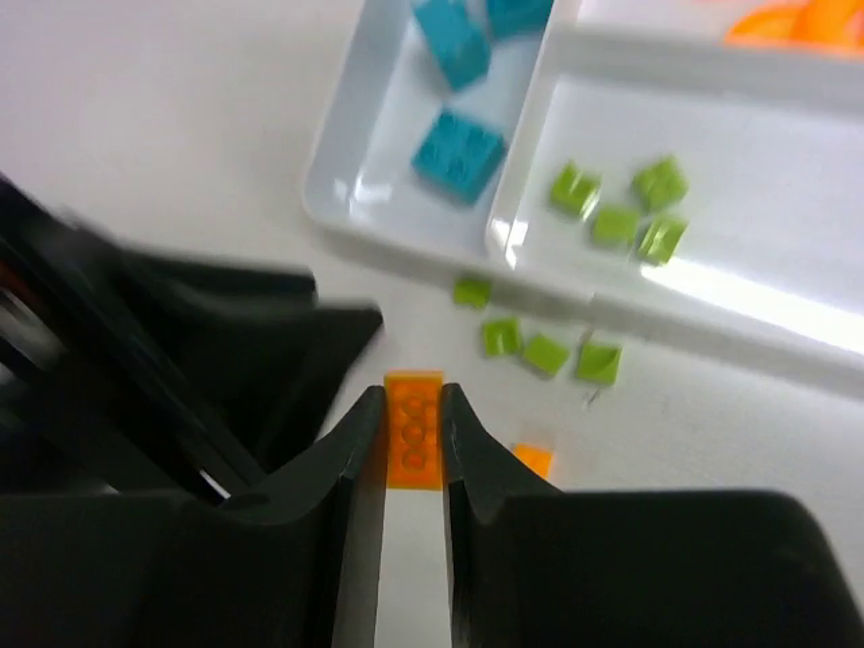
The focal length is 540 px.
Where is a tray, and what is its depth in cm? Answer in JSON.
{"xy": [763, 127], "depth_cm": 21.5}
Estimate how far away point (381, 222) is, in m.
0.267
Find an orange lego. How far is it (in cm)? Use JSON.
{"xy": [412, 390], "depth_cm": 14.2}
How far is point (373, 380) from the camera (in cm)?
26.4
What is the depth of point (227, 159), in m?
0.302
